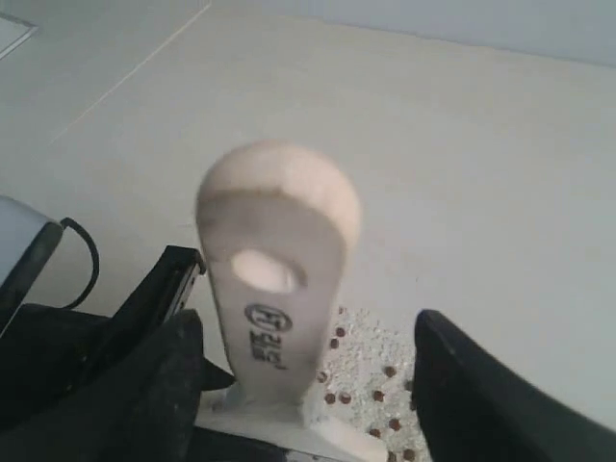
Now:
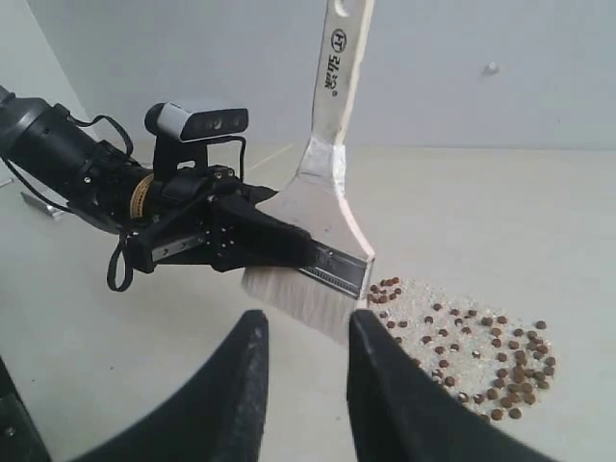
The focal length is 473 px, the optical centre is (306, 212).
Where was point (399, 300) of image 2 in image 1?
[342, 350]
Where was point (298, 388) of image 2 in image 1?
out of view
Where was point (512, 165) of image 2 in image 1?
[494, 89]
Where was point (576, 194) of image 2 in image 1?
[577, 163]
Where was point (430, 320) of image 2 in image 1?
[381, 398]
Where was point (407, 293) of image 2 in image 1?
[353, 336]
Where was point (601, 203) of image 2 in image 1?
[610, 186]
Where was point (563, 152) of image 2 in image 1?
[564, 70]
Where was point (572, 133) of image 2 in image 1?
[580, 46]
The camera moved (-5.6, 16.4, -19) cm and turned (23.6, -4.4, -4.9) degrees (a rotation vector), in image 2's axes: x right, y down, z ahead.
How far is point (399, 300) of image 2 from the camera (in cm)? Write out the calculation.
Match in image 1: (342, 350)
Lens distortion: small
Without the rotation = (342, 350) rotated by (-23.6, 4.4, 4.9) degrees = (368, 615)
Shift in y = 615 − 300 = 315 px
Pixels from centre = 615 − 212 = 403 px
Depth = (focal length × move down − pixels from centre × move ahead) / shift = (473 × 16.4 − 403 × (-19)) / 315 = (7757.2 − (-7657)) / 315 = 15414.2 / 315 = 48.9 cm
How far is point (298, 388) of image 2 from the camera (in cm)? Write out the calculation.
Match in image 1: out of view, so can't triangulate
Estimated depth ≈ 42.8 cm
